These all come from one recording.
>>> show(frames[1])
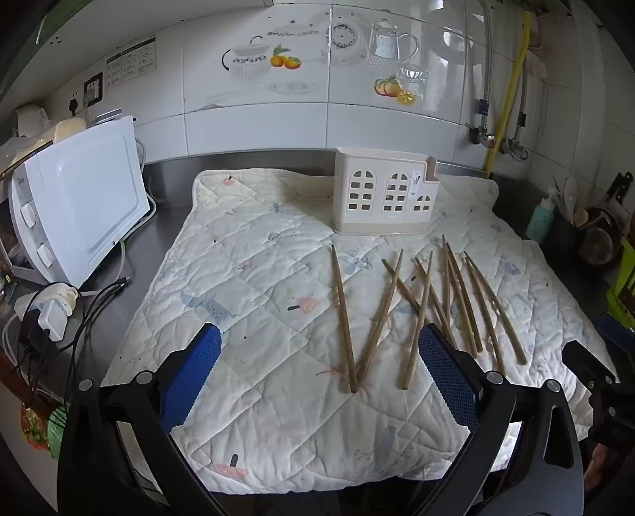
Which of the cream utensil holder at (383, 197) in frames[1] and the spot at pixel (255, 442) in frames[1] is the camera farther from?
Comparing the cream utensil holder at (383, 197) in frames[1] with the spot at pixel (255, 442) in frames[1], the object at greater depth is the cream utensil holder at (383, 197) in frames[1].

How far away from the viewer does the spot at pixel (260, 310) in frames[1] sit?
The camera's distance to the spot at pixel (260, 310) in frames[1] comes out to 27.9 cm.

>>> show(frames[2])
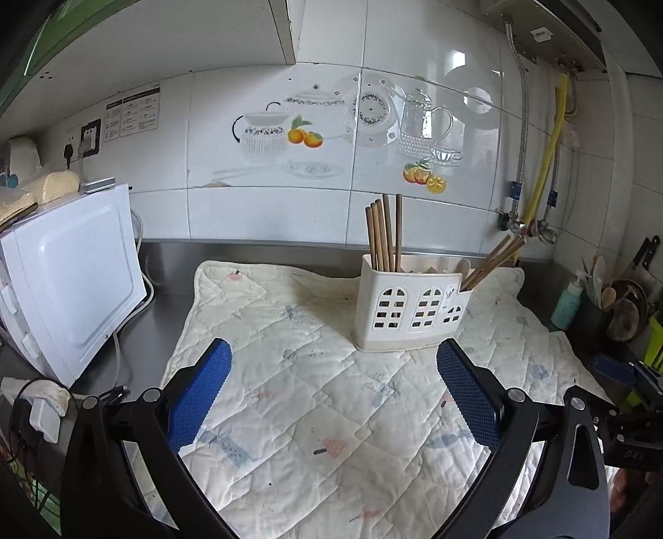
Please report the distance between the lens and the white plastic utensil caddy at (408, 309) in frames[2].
The range from the camera to the white plastic utensil caddy at (408, 309) in frames[2] is 36.6 cm.

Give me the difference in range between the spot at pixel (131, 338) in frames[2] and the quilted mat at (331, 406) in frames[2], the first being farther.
How much farther the spot at pixel (131, 338) in frames[2] is than the quilted mat at (331, 406) in frames[2] from the camera: 5.6 cm.

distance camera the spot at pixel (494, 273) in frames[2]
From where the picture was taken, the spot at pixel (494, 273) in frames[2] is about 53.9 cm away.

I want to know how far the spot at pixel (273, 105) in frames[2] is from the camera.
The distance between the lens and the spot at pixel (273, 105) in frames[2] is 39.0 cm.

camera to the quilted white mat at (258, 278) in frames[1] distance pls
The quilted white mat at (258, 278) in frames[1] has a depth from the camera of 32.5 cm.

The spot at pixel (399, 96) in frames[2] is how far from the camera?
From where the picture was taken, the spot at pixel (399, 96) in frames[2] is about 39.9 cm away.

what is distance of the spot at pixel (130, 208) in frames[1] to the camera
The depth at the spot at pixel (130, 208) in frames[1] is 40.3 cm.

